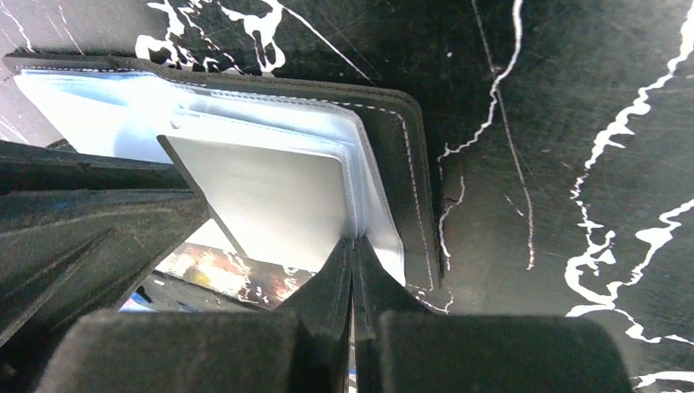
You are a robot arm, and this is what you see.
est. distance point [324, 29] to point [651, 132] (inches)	2.9
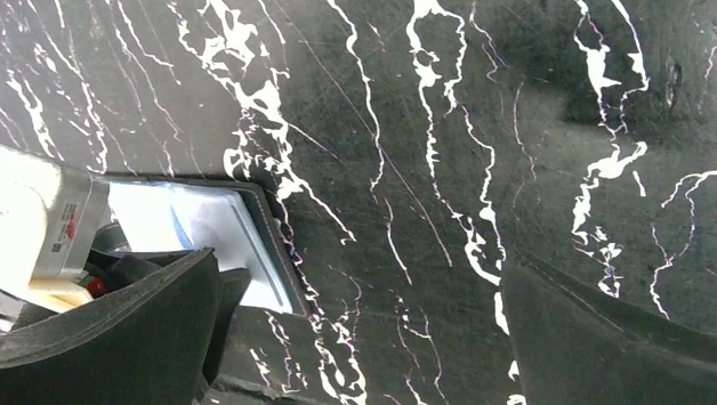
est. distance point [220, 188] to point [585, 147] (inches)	8.0
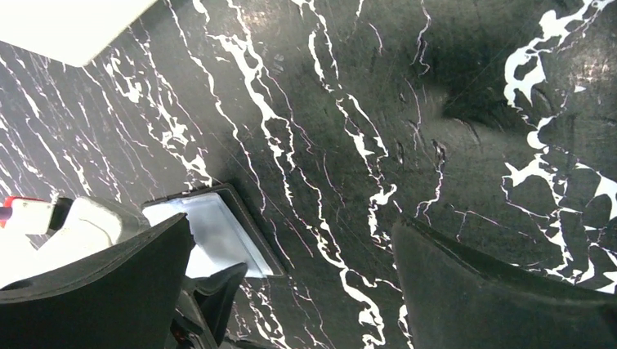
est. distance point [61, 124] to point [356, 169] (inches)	13.7
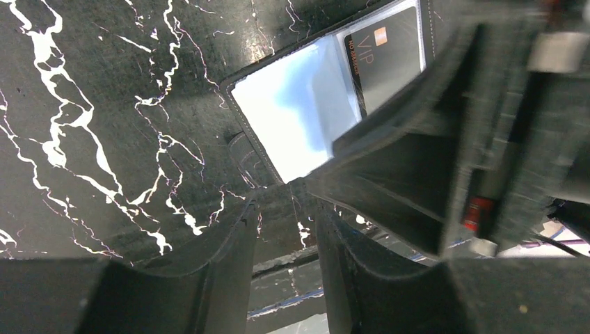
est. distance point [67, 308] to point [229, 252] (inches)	2.2
